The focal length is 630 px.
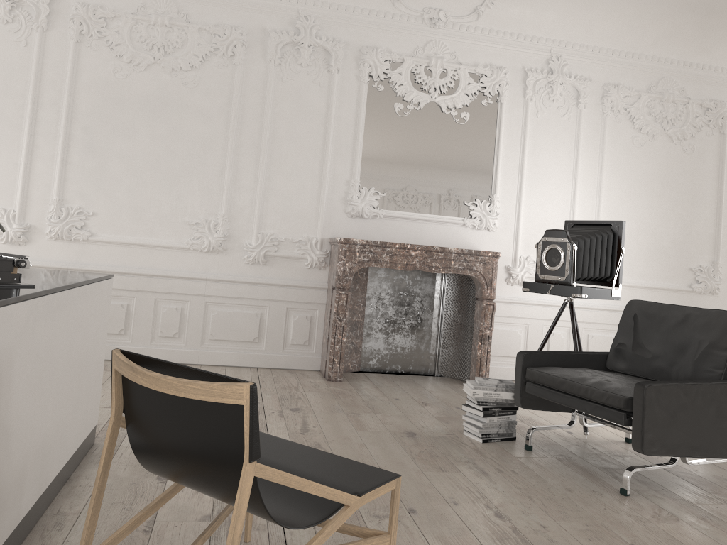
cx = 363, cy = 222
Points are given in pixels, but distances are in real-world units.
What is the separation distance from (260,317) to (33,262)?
2.00m

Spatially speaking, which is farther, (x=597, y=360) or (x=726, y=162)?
(x=726, y=162)

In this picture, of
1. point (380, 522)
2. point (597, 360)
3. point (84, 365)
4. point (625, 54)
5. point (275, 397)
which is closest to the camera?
point (380, 522)

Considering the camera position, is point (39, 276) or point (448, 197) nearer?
point (39, 276)

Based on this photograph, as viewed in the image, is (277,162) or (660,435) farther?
(277,162)

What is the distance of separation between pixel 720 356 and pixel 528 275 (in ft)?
9.00

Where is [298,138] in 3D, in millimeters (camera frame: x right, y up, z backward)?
(-608, 790, -5877)

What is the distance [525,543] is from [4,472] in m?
1.92

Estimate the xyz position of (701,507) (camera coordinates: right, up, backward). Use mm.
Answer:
(1672, -1415, -3109)

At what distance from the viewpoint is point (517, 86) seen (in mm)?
6335

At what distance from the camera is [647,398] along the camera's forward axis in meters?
3.11

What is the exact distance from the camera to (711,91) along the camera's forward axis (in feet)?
22.2

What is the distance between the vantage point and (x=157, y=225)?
221 inches

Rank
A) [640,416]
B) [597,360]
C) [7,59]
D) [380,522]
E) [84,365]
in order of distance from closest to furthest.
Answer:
[380,522] < [84,365] < [640,416] < [597,360] < [7,59]

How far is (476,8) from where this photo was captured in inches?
244

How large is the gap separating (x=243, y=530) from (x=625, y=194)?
5407mm

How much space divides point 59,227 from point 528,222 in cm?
437

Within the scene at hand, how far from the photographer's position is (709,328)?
3.68 meters

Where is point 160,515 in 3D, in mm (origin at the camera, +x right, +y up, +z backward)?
(-808, -1166, -2494)

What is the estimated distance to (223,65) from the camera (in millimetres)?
5767

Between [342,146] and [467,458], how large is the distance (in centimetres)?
325

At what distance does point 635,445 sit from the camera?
3125mm

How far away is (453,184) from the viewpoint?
20.2ft
